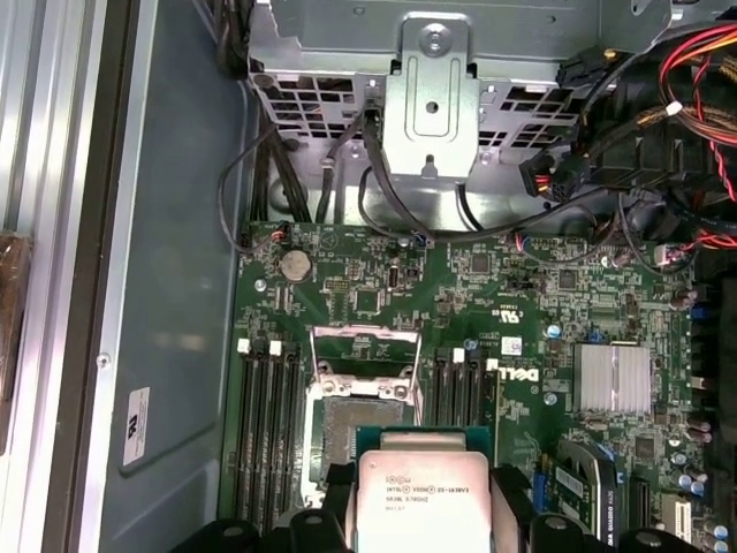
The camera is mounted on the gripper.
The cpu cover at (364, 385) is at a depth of 11.5 inches.
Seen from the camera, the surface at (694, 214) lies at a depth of 9.5 inches.
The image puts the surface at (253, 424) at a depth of 11.7 inches.
